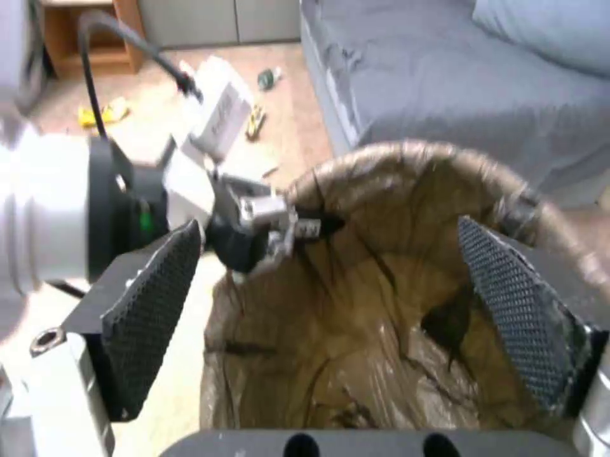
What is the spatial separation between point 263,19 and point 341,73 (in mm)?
916

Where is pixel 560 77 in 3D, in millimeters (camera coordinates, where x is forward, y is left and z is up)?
(750, -625, 281)

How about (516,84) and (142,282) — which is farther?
(516,84)

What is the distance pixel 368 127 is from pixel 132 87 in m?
1.293

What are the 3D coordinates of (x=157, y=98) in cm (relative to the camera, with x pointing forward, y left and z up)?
(138.4, 68.6, 44.4)

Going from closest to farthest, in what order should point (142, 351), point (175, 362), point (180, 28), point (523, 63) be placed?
point (142, 351) < point (175, 362) < point (523, 63) < point (180, 28)

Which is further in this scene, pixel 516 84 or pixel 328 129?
pixel 328 129

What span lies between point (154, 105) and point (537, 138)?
1409 millimetres

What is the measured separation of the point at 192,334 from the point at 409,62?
0.783 meters

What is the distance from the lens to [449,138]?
2.316 feet

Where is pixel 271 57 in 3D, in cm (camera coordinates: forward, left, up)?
(168.1, 20.2, 70.8)

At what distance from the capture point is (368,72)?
0.819 meters

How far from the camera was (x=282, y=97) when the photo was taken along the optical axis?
1.495 metres

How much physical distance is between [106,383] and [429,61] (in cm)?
94.8

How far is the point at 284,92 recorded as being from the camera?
152.3cm

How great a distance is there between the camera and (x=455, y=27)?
102.5 cm

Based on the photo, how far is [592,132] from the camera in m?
0.764

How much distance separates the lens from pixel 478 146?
72.4 centimetres

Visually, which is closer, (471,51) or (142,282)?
(142,282)

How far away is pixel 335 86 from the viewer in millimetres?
938

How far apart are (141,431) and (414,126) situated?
74.6cm

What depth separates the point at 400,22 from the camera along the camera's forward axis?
42.90 inches

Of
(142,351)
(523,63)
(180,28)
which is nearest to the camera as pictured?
(142,351)
